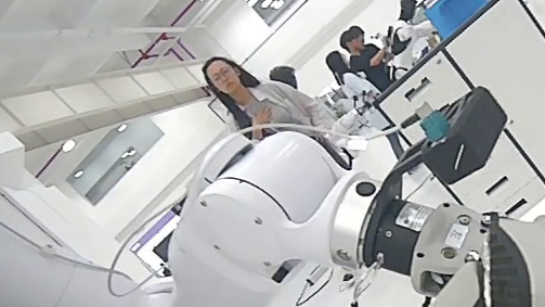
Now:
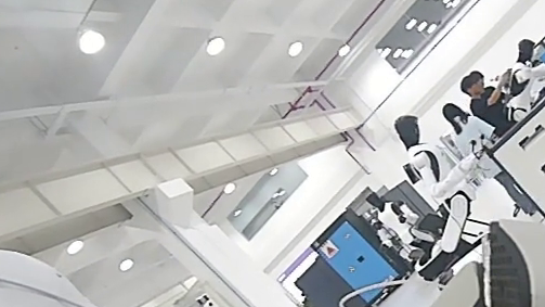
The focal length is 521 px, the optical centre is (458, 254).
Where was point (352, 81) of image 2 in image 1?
[215, 30]
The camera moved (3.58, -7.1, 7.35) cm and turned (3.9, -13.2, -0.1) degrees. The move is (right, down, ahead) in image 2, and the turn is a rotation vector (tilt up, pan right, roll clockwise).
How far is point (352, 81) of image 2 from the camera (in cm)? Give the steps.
Match in image 1: (215, 30)
Lens distortion: too large to triangulate
Depth ≈ 629.4 cm
